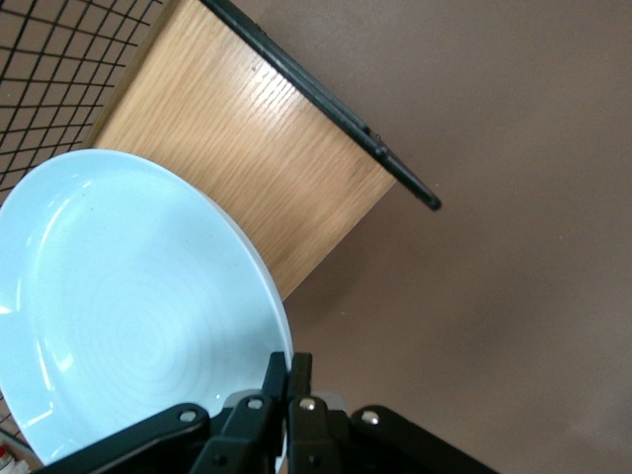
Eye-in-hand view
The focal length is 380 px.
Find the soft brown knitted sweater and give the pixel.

This photo doesn't show any soft brown knitted sweater.

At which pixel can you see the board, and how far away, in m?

247,178, 0.223 metres

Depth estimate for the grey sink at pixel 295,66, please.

This photo doesn't show any grey sink.

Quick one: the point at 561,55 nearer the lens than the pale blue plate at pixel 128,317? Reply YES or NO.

NO

